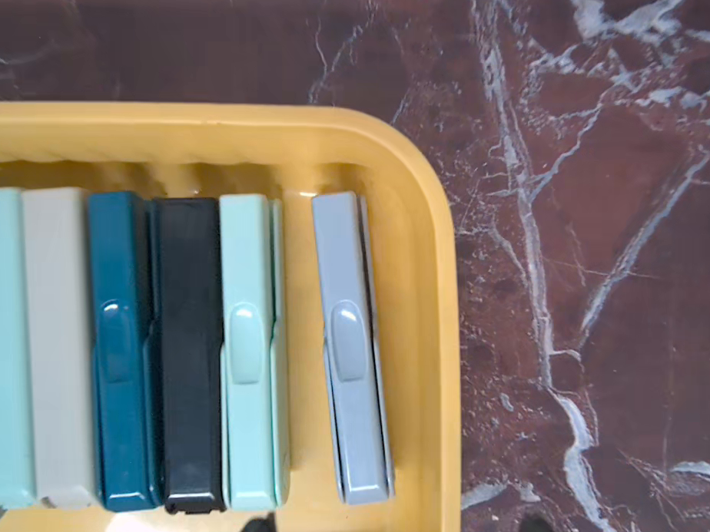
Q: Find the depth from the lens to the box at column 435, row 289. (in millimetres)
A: 214 mm
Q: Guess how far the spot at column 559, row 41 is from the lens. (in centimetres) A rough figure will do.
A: 27 cm
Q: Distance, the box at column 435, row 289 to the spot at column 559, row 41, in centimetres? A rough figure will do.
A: 16 cm
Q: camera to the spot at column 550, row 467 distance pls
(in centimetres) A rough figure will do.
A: 28 cm
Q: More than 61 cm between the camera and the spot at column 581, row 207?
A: No
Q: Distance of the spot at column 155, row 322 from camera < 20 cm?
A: No
